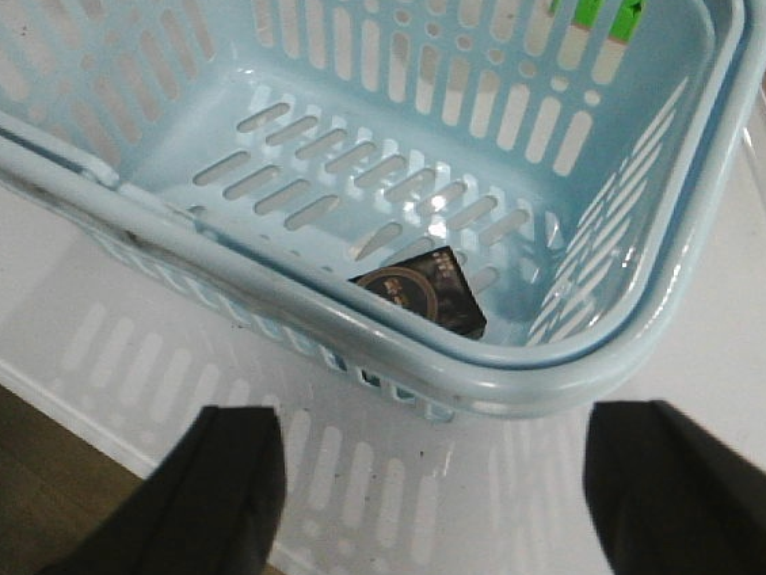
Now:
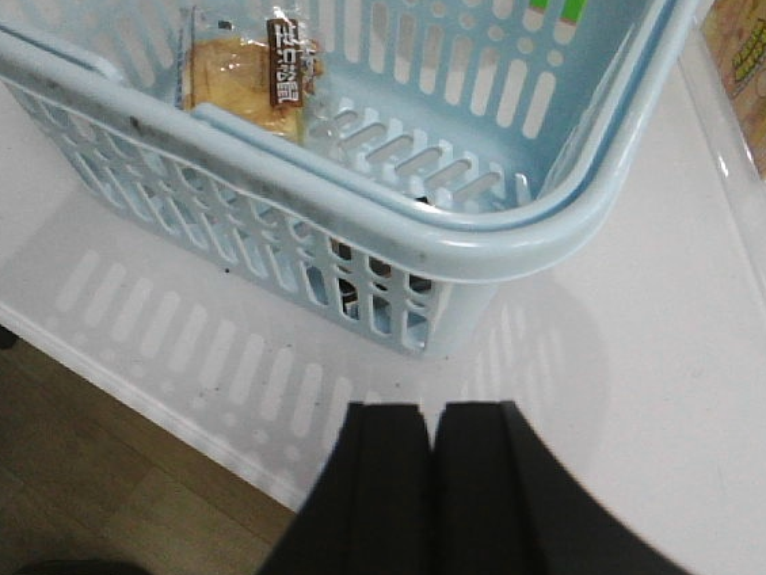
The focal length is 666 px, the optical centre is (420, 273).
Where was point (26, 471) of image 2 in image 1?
[46, 468]
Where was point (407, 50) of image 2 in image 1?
[429, 81]
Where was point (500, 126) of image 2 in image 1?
[530, 162]
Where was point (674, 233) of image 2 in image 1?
[717, 276]
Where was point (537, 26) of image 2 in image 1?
[573, 65]
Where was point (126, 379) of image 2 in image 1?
[136, 447]
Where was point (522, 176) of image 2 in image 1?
[553, 216]
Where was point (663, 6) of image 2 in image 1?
[725, 73]
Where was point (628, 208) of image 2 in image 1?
hidden
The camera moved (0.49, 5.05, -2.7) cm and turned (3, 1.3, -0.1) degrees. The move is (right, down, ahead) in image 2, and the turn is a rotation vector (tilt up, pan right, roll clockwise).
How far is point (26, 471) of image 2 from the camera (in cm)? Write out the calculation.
In image 1: (46, 468)
Lens distortion: small
Corrected for the turn = (46, 468) rotated by (-3, -1.3, 0.1) degrees = (19, 509)
Disparity in y = 509 − 471 = 38 px
Pixels from centre = 509 − 273 = 236 px
Depth = (focal length × move down − pixels from centre × move ahead) / disparity = (666 × 5.05 − 236 × (-2.7)) / 38 = (3363.3 − (-637.2)) / 38 = 4000.5 / 38 = 105.3 cm
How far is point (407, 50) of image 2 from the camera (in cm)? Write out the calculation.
In image 1: (429, 81)
Lens distortion: small
Corrected for the turn = (429, 81) rotated by (-3, -1.3, 0.1) degrees = (414, 118)
Disparity in y = 118 − 50 = 68 px
Pixels from centre = 118 − 273 = -155 px
Depth = (focal length × move down − pixels from centre × move ahead) / disparity = (666 × 5.05 − (-155) × (-2.7)) / 68 = (3363.3 − 418.5) / 68 = 2944.8 / 68 = 43.3 cm
